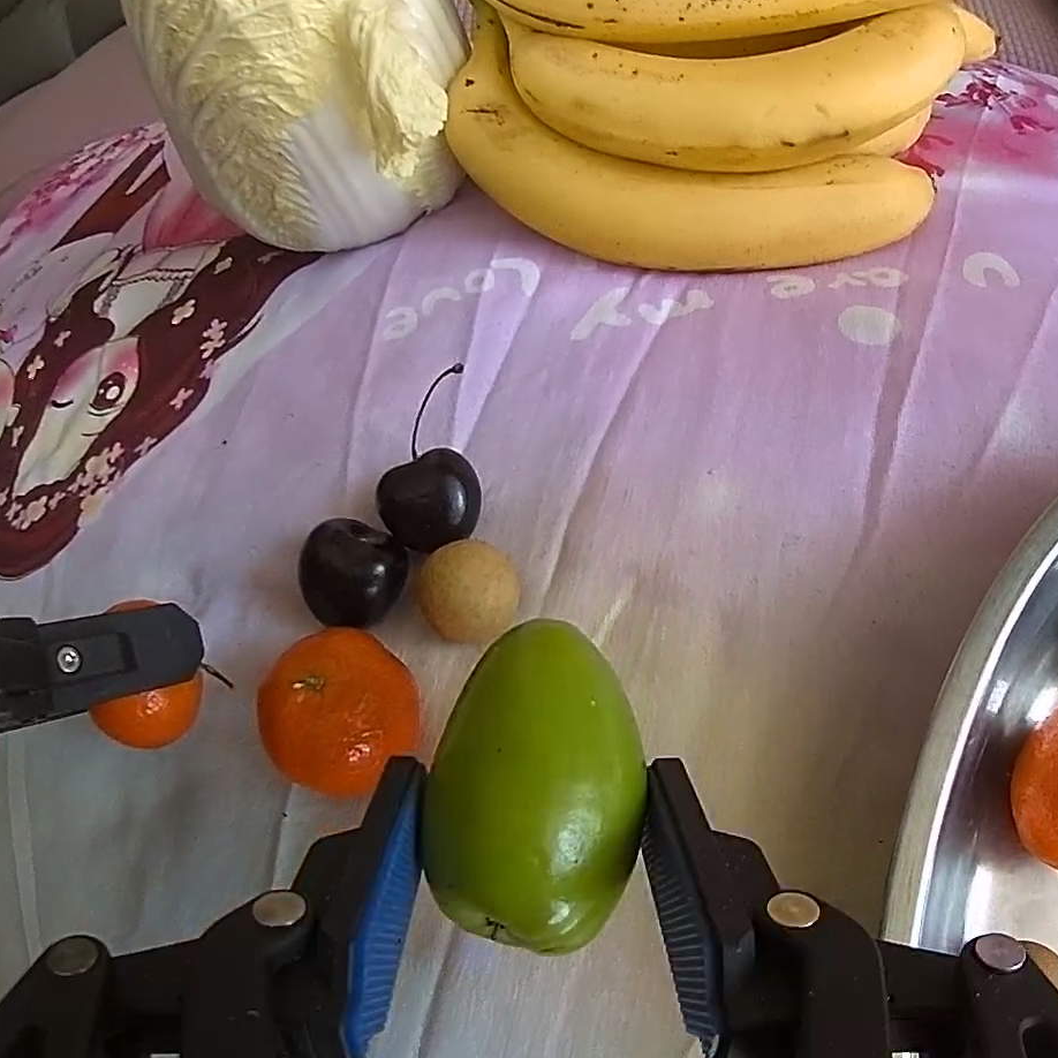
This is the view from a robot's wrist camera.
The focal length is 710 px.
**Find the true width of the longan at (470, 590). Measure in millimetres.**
27

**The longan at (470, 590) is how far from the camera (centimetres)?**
17.0

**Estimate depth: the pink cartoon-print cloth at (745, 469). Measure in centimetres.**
17.7

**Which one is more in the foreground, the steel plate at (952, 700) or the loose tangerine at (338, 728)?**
steel plate

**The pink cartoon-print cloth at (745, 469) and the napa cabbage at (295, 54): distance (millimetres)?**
178

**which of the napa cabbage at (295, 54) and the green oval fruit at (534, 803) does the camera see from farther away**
napa cabbage

